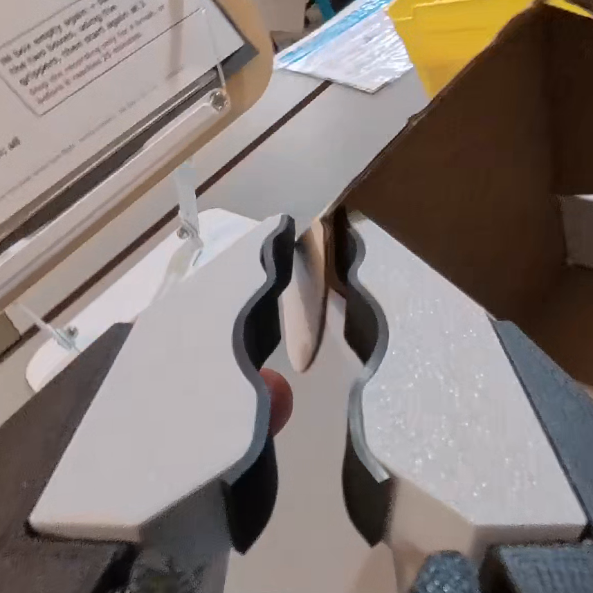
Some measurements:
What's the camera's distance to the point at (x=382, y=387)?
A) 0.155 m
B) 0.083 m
B

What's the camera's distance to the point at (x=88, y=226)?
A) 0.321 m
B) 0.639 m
A

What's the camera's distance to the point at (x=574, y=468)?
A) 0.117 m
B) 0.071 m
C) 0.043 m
B

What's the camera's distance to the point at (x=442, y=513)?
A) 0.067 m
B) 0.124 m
A

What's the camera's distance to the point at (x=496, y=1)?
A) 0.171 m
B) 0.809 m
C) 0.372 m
C

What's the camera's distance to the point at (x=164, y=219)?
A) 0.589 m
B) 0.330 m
A

